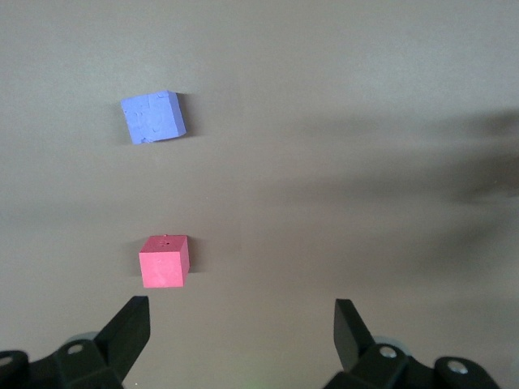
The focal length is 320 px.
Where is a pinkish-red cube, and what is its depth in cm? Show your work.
Pixel: (164, 261)
Opposite edges: (163, 235), (165, 287)
Apparent size = √((165 - 163)² + (287 - 235)²) = 52 px
Real size ≈ 8.1 cm
Depth = focal length × real size / apparent size = 320 × 8.1 / 52 = 49.8 cm
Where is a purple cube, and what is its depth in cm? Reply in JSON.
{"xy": [152, 117], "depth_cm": 40.5}
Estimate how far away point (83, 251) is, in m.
0.514
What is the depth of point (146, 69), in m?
0.441
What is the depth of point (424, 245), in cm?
54.8
